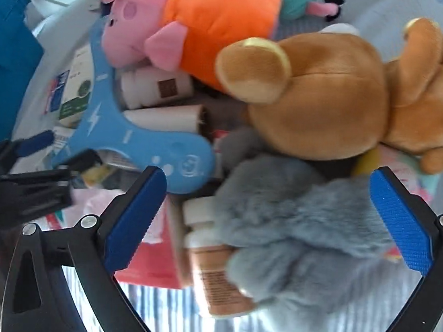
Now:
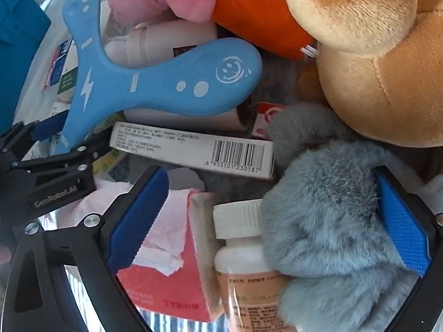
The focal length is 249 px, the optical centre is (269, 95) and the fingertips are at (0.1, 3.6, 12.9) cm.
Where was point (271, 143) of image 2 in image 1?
[221, 155]
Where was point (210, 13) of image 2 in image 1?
[178, 64]
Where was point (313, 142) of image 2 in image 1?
[251, 154]
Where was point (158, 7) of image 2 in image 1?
[141, 55]
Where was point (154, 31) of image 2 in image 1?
[140, 73]
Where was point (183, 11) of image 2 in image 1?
[159, 63]
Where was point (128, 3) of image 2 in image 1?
[119, 52]
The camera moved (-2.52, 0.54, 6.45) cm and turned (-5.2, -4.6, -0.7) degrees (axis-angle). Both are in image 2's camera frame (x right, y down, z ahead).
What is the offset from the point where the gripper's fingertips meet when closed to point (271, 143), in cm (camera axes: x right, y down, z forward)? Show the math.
Match in image 1: (221, 155)
Lens distortion: too large to triangulate
Estimated depth ≈ 13.6 cm
Right of the camera = (x − centre x) × depth / focal length = (271 − 269) × 13.6 / 249 = 0.1 cm
Down from the camera = (y − centre y) × depth / focal length = (143 − 95) × 13.6 / 249 = 2.6 cm
From the fingertips = (right, down, depth) − fingertips = (0.1, 2.6, 13.6) − (0.1, 3.6, 12.9) = (0.0, -1.0, 0.7) cm
Is that point where the fingertips would close? maybe
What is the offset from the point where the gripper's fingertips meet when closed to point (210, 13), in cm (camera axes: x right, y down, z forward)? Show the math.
Match in image 1: (178, 64)
Lens distortion: too large to triangulate
Estimated depth ≈ 14.7 cm
Right of the camera ≈ -3.7 cm
Down from the camera ≈ -5.2 cm
From the fingertips = (right, down, depth) − fingertips = (-3.7, -5.2, 14.7) − (0.1, 3.6, 12.9) = (-3.8, -8.8, 1.8) cm
Is that point where the fingertips would close? no
